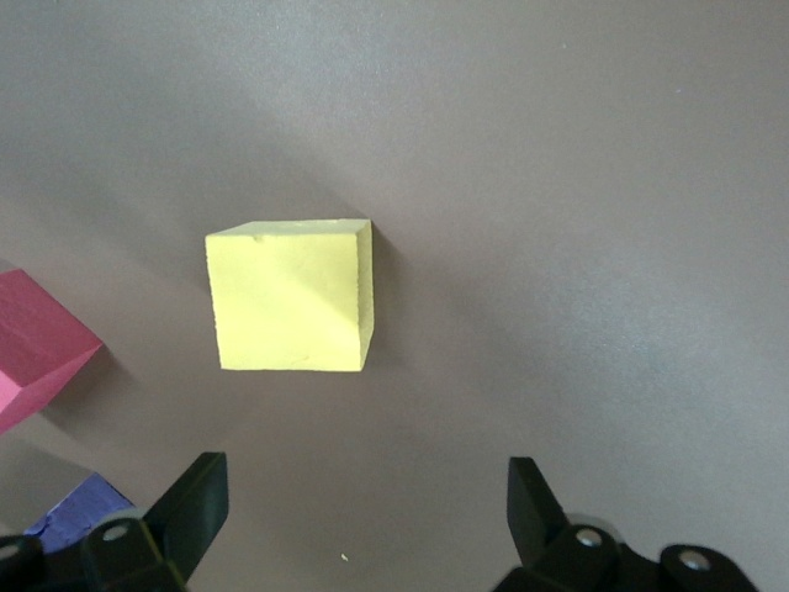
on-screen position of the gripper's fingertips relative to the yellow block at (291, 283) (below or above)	below
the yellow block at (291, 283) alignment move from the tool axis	3.4cm left, 6.7cm up
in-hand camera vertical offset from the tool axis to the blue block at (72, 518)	6.9cm down
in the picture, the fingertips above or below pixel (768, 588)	above
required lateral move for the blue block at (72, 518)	left
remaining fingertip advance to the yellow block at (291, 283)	3.9cm
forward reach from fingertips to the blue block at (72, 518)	9.7cm
